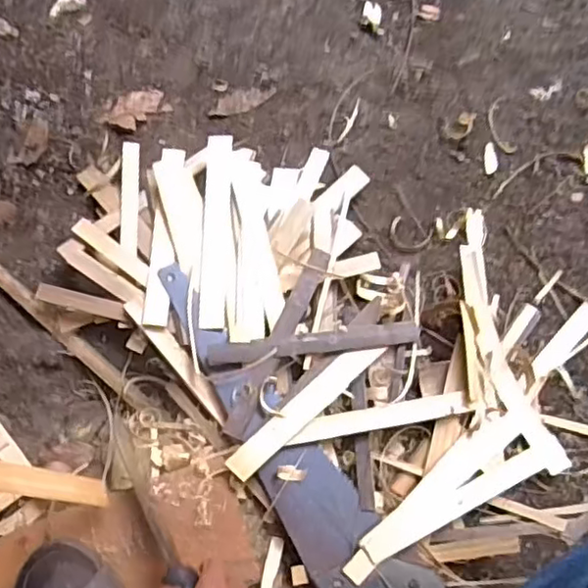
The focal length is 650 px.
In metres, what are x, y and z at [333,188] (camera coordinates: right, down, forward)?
(0.040, -0.111, 0.781)

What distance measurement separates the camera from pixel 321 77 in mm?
850

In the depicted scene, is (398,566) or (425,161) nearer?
(398,566)

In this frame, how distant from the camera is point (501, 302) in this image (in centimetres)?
76.3

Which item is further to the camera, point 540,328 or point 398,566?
point 540,328

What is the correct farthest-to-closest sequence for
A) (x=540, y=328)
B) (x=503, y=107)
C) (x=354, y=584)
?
(x=503, y=107) > (x=540, y=328) > (x=354, y=584)

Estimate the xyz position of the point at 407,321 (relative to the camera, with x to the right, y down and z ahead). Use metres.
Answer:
(0.117, 0.036, 0.714)

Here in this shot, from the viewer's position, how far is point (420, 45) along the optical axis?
2.884ft

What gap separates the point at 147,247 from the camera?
0.731 meters

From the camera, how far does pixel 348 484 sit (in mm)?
640

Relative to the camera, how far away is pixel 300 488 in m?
0.628

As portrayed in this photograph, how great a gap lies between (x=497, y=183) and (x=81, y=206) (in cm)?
48.0

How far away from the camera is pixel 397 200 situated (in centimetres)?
79.1

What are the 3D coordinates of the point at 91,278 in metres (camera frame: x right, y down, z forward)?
(-0.222, -0.013, 0.703)

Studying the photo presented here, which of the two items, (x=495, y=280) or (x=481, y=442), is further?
(x=495, y=280)

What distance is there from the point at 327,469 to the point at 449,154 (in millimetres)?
402

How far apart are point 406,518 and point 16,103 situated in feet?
2.141

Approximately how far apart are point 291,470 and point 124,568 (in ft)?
0.627

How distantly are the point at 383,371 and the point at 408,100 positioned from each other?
33.9 centimetres

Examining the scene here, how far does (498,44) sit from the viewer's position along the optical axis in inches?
34.61

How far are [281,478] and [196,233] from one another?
286 millimetres

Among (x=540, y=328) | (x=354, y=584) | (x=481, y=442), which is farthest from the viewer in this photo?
(x=540, y=328)

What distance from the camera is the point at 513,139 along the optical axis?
0.830 meters
